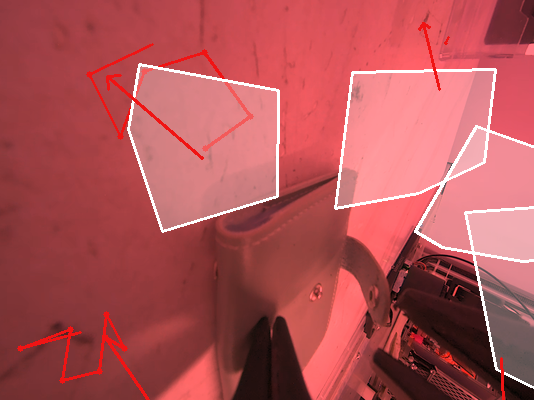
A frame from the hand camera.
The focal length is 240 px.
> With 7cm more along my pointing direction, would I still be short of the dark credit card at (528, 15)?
Yes
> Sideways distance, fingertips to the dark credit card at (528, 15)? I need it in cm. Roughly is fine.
right: 21
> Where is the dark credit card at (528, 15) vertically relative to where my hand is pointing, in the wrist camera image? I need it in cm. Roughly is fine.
up: 12
